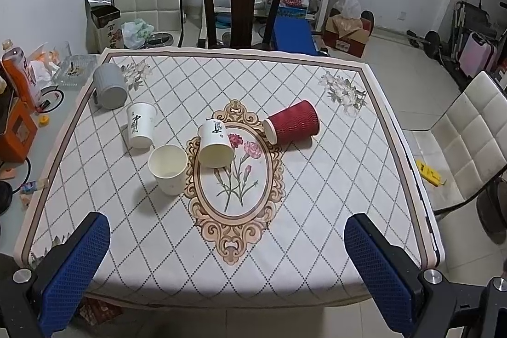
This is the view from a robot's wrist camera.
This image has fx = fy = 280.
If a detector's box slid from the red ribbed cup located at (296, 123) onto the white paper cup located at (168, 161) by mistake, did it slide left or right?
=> left
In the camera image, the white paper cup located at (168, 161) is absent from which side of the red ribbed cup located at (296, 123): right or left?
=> right
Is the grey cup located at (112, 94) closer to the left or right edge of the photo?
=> left
